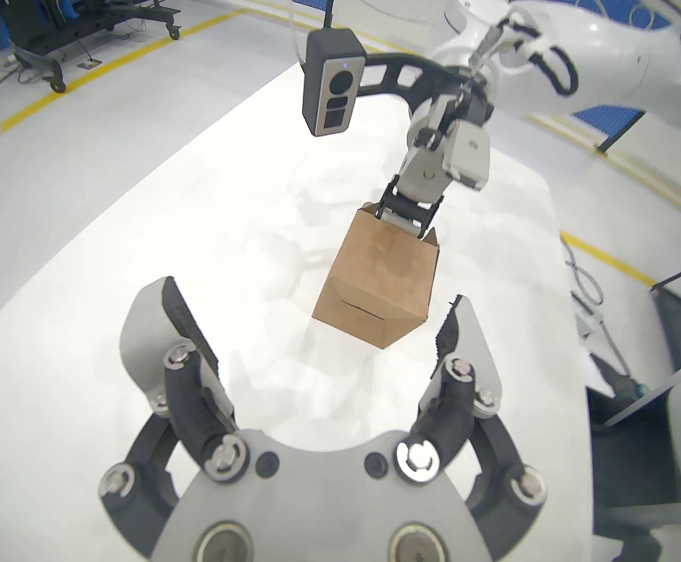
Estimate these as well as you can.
1. What's the grasp width for the carton located at (381, 270)?
approx. 3.2 inches
2. Let me know the depth of the carton located at (381, 270).
approx. 7.9 inches
